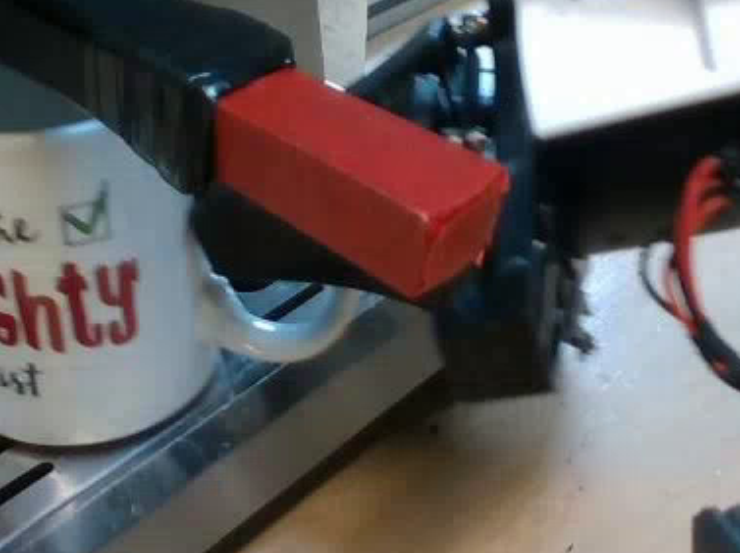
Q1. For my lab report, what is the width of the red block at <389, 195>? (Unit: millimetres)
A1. 23

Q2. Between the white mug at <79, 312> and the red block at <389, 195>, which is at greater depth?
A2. white mug

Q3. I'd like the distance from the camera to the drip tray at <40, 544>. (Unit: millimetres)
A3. 304

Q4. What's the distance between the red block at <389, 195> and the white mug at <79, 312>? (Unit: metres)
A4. 0.139

